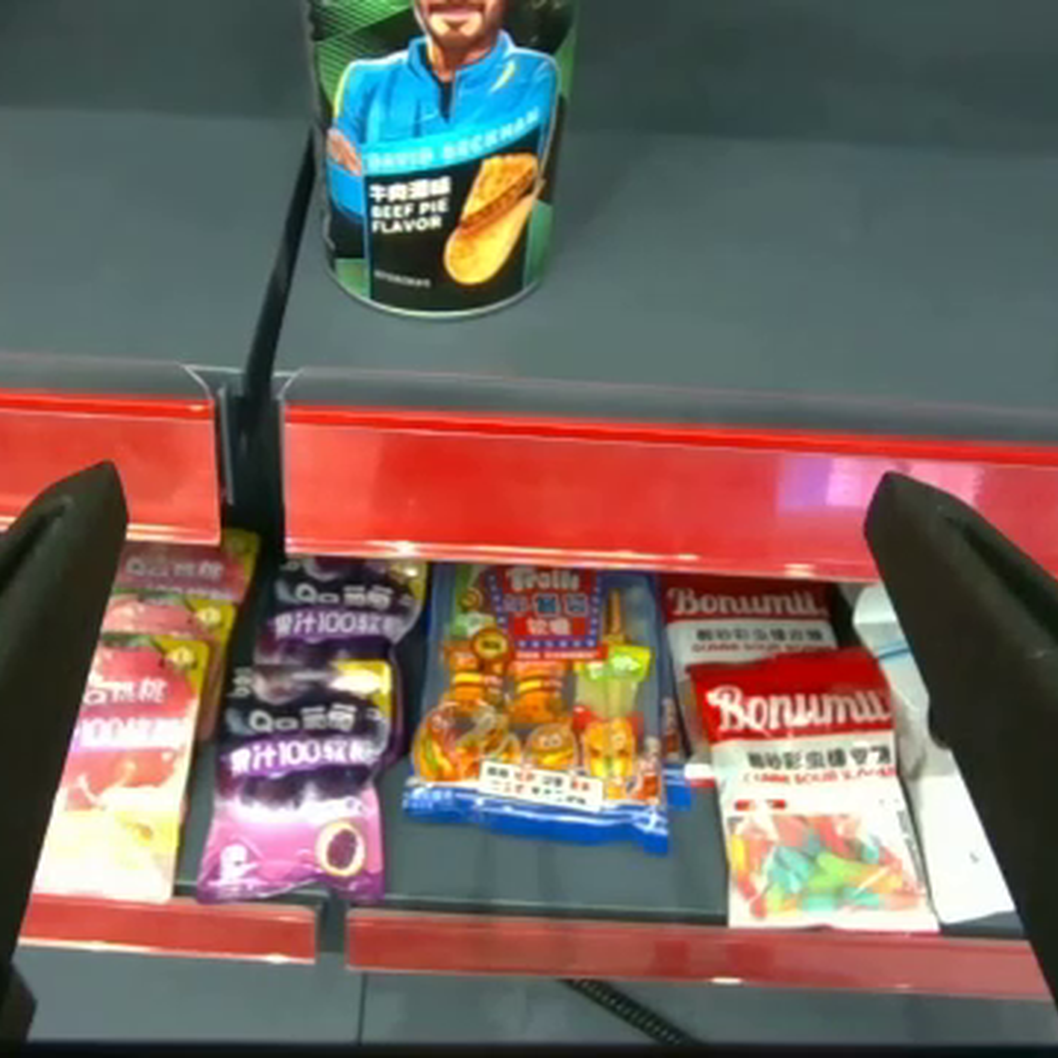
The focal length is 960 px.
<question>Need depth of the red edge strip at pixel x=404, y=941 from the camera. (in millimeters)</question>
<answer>It's 569 millimeters away.</answer>
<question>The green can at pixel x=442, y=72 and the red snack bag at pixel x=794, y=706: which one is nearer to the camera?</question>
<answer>Pretty sure it's the green can.</answer>
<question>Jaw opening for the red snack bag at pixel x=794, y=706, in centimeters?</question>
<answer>Around 11.0 centimeters across.</answer>
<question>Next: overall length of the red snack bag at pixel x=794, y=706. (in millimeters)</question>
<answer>Probably 166 millimeters.</answer>
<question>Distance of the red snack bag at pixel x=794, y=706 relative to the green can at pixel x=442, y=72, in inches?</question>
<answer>It comes to 19.6 inches.</answer>
